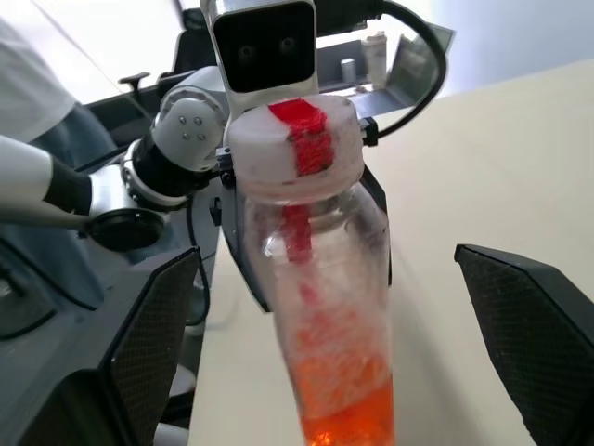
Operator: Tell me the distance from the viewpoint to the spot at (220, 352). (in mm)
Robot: 334 mm
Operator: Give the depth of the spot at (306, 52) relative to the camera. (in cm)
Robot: 16.1 cm
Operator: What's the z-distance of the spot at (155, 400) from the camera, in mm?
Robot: 71 mm
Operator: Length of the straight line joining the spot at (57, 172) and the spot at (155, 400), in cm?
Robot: 29.2 cm
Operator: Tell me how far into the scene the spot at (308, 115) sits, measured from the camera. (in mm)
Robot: 96 mm
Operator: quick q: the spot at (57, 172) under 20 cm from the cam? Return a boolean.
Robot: false
